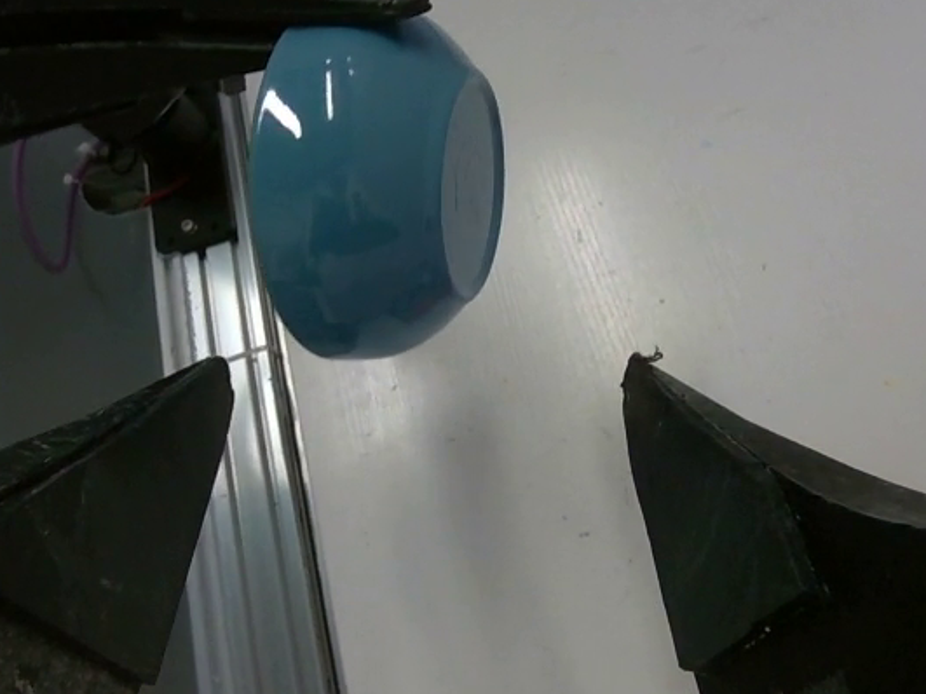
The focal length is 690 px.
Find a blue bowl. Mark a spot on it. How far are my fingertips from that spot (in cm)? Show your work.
Where the fingertips would meet: at (423, 376), depth: about 14.9 cm
Blue bowl: at (377, 142), depth: about 17.5 cm
Ahead = object depth - fingertip depth = 17.5 - 14.9 = 2.6 cm
Right of the fingertips: about -1.3 cm
Down from the fingertips: about -5.6 cm
Straight-line distance = sqrt(ahead^2 + right^2 + down^2) = sqrt(2.6^2 + (-1.3)^2 + (-5.6)^2) = 6.3 cm
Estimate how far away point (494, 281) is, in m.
0.519
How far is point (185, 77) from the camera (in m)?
0.192
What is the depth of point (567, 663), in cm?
43.5
